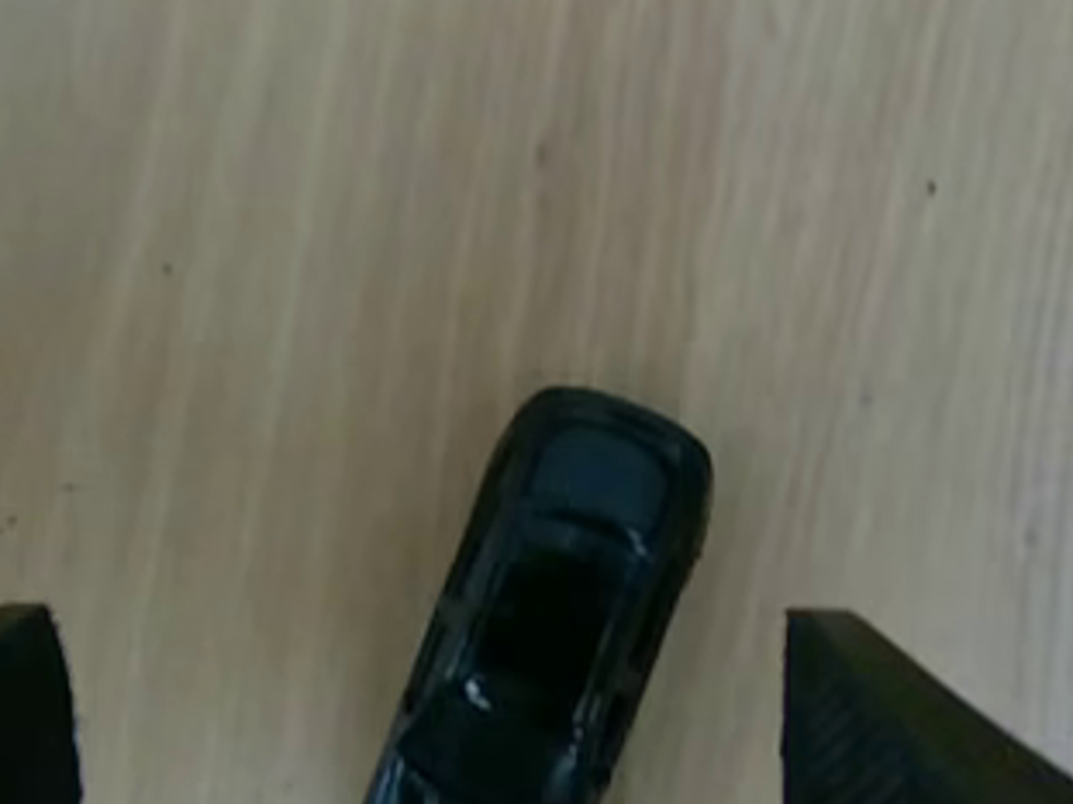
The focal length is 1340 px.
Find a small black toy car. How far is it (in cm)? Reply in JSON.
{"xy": [519, 702], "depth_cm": 15.7}
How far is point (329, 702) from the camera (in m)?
0.177
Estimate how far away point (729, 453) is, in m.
0.178
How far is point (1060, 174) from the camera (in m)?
0.181
